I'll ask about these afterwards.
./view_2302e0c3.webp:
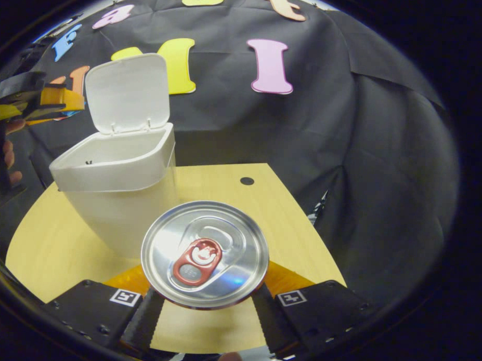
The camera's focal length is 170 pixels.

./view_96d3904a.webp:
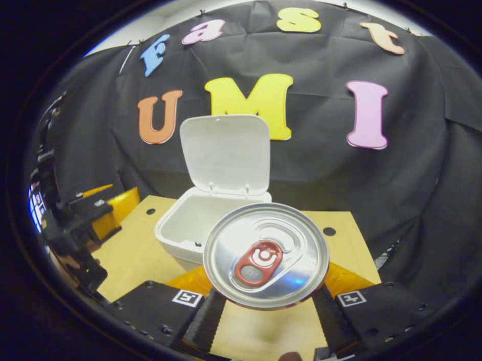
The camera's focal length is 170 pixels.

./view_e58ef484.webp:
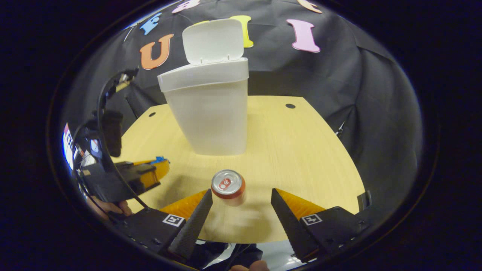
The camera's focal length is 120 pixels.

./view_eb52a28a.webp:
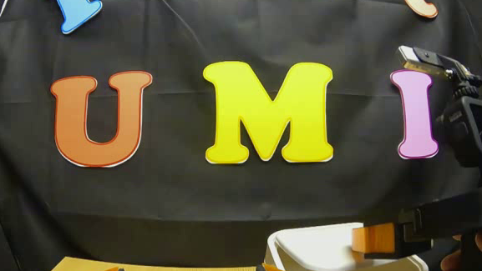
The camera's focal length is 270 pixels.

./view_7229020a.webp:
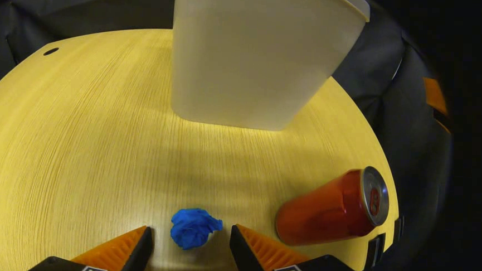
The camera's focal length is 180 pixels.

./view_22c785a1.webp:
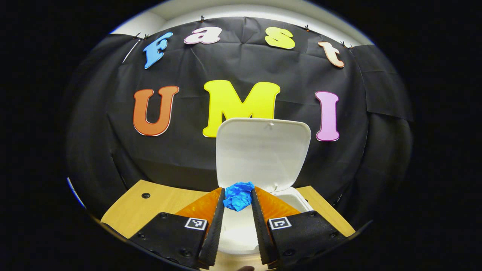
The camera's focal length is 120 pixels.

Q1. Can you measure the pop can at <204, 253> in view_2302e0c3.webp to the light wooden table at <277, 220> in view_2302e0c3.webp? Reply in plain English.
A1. Taking depth into account, the pop can at <204, 253> in view_2302e0c3.webp and the light wooden table at <277, 220> in view_2302e0c3.webp are 424 millimetres apart.

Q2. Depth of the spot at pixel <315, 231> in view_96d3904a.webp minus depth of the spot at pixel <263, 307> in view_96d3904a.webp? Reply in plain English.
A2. Subtracting the depth of the spot at pixel <263, 307> in view_96d3904a.webp from that of the spot at pixel <315, 231> in view_96d3904a.webp gives 24 millimetres.

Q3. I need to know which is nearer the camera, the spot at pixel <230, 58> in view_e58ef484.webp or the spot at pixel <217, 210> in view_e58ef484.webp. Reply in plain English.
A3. Checking the spot at pixel <230, 58> in view_e58ef484.webp against the spot at pixel <217, 210> in view_e58ef484.webp, the one with less depth is the spot at pixel <217, 210> in view_e58ef484.webp.

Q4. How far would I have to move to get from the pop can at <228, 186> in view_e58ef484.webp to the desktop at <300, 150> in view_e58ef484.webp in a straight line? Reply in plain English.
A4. From the pop can at <228, 186> in view_e58ef484.webp to the desktop at <300, 150> in view_e58ef484.webp it is 286 millimetres.

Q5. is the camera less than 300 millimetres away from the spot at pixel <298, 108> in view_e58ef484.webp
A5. No

